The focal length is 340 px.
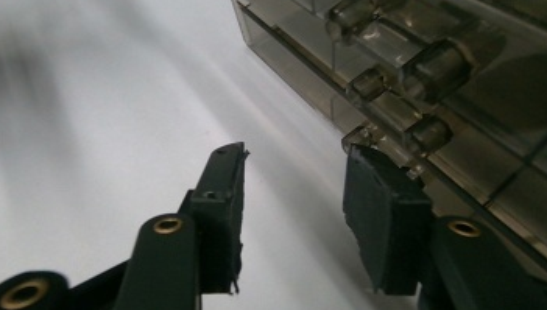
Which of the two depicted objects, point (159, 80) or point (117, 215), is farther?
point (159, 80)

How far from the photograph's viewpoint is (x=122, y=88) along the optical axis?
0.21 m

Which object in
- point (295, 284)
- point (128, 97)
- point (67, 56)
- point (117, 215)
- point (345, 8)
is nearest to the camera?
point (345, 8)

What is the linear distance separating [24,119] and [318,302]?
0.711ft

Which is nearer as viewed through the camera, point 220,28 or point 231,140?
point 231,140

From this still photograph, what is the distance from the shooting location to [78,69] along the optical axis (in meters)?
0.23

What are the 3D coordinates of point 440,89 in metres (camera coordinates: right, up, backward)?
(0.036, 0.014, -0.074)

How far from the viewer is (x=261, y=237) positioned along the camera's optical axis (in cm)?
15.0

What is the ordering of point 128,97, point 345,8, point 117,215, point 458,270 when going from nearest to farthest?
point 458,270 → point 345,8 → point 117,215 → point 128,97

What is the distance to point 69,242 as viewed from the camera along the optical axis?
0.17m

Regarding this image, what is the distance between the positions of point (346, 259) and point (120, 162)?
12.8cm

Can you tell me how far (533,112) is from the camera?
7.2cm

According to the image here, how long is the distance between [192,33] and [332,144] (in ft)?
0.42

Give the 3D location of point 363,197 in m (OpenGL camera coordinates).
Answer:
(0.024, -0.011, -0.090)

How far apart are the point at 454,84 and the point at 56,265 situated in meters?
0.18

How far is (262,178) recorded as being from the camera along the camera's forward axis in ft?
0.54

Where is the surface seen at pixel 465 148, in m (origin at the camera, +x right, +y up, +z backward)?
(0.054, 0.002, -0.097)

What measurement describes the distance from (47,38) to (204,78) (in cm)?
15.3

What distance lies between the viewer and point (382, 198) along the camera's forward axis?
78 mm

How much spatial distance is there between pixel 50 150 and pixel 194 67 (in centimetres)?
10.0

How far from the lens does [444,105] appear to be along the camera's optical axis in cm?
9.3

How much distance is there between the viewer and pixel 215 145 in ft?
0.58

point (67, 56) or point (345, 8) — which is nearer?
point (345, 8)
